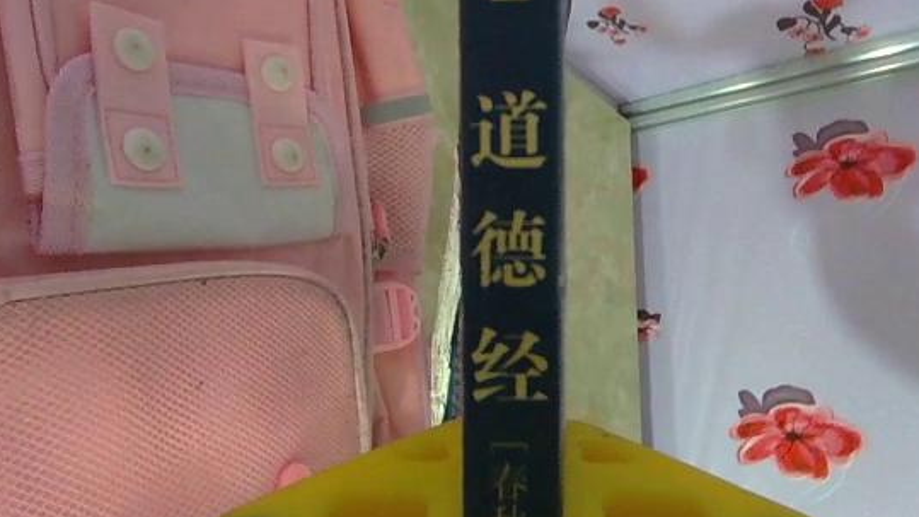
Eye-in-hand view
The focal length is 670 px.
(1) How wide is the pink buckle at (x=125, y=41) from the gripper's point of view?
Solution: In reality, the pink buckle at (x=125, y=41) is 23 mm wide.
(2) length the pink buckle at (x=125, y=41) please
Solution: In the real world, the longest dimension of the pink buckle at (x=125, y=41) is about 59 mm.
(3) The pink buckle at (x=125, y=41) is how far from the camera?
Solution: Relative to the camera, the pink buckle at (x=125, y=41) sits at a depth of 216 mm.
